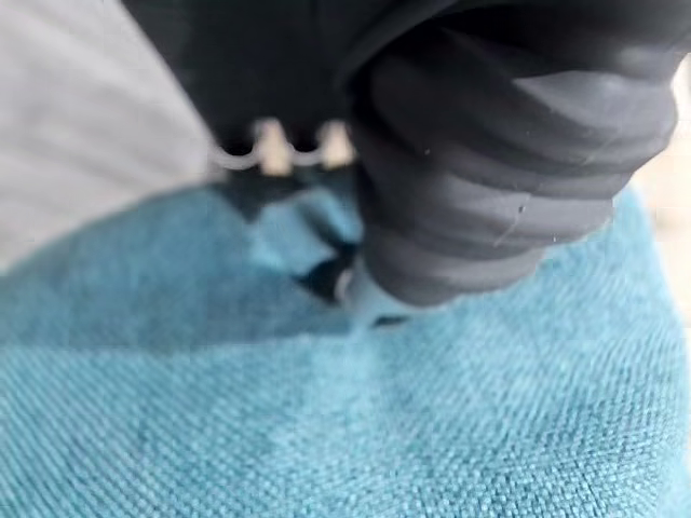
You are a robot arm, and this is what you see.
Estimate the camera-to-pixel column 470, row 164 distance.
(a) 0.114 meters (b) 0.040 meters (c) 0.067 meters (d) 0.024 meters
c
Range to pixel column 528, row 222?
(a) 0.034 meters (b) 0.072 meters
b
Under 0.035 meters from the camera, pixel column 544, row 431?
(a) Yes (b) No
b
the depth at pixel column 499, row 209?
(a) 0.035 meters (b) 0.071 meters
b
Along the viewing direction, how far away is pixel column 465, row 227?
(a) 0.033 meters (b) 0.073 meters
b
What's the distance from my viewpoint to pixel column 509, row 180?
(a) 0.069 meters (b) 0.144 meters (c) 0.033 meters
a
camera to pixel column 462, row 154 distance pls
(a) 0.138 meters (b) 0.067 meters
b
